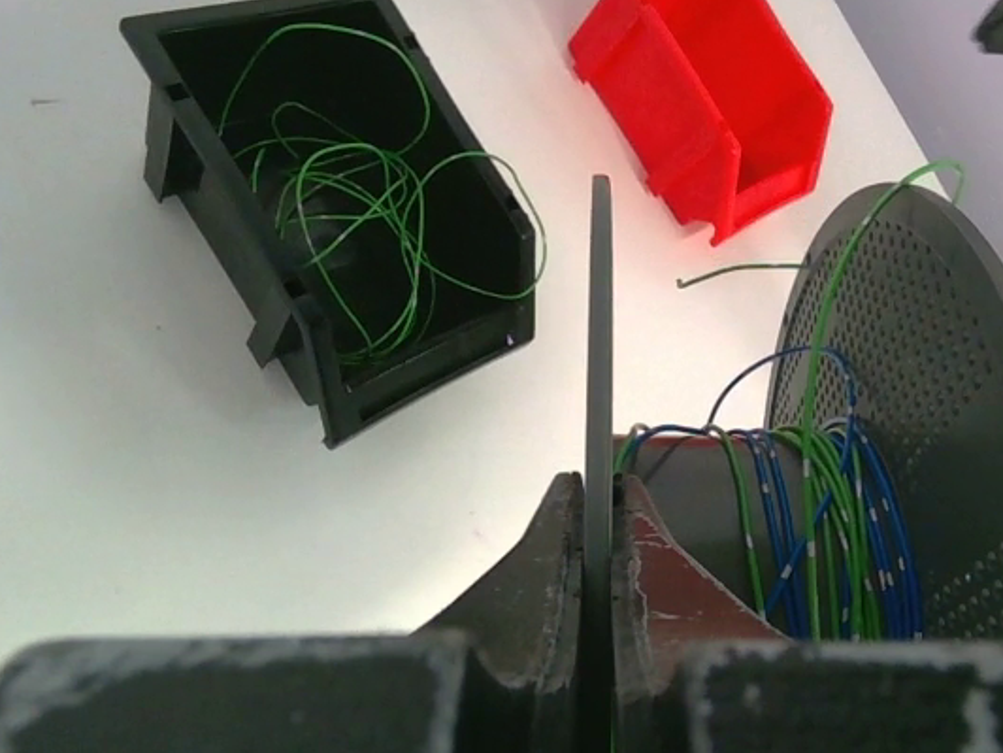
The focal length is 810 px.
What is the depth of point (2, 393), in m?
0.32
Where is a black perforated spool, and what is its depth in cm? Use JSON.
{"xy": [930, 325], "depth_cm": 15.4}
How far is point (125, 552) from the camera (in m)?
0.33
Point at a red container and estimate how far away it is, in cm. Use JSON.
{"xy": [679, 59], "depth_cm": 48.1}
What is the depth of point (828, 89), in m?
0.70
